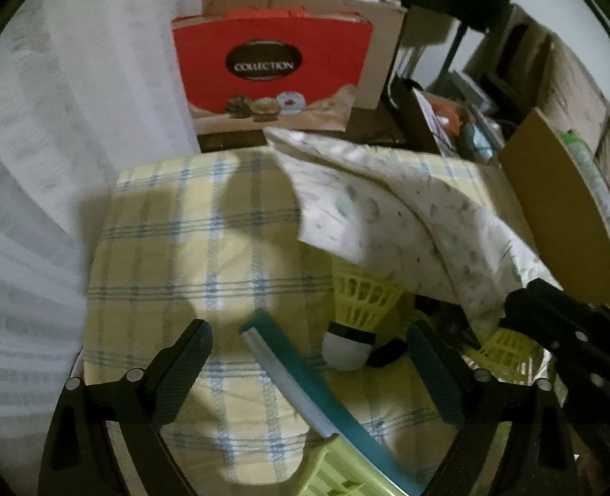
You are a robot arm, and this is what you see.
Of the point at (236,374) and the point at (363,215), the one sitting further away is the point at (236,374).
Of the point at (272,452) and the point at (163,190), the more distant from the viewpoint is the point at (163,190).
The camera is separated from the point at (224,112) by 15.3 inches.
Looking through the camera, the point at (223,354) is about 5.0 inches away.
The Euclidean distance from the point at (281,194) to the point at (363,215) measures 3.4 inches.
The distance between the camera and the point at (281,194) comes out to 6.8 inches.
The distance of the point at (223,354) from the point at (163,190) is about 5.1 inches.
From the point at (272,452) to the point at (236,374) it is 2.0 inches.
